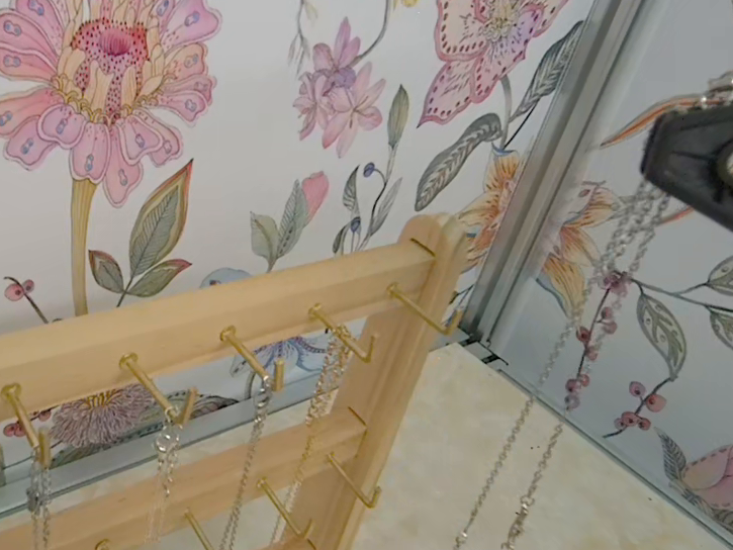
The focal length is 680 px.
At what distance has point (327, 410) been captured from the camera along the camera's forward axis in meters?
0.364

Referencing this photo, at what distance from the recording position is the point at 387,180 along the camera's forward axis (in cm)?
61.8

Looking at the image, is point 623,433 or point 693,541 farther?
point 623,433

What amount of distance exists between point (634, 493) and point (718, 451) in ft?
0.364

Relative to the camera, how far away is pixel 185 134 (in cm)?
43.1

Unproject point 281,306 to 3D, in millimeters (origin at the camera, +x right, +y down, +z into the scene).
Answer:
(-32, 11, 248)

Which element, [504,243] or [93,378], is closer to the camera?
[93,378]

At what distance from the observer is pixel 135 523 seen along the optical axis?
0.848 ft

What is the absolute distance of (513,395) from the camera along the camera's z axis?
0.729m

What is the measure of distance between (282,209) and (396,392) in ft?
0.801

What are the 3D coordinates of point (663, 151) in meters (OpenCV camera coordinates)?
(0.065, -0.027, 0.194)

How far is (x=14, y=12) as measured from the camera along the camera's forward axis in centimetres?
31.5

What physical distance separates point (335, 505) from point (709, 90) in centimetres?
49.8

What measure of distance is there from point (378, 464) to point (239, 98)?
0.240 m

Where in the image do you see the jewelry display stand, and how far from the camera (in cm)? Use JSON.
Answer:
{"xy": [82, 355], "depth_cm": 19.4}

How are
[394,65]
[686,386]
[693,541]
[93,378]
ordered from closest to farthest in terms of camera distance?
[93,378] → [394,65] → [693,541] → [686,386]

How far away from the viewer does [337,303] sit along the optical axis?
270 mm

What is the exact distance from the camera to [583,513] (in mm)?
623
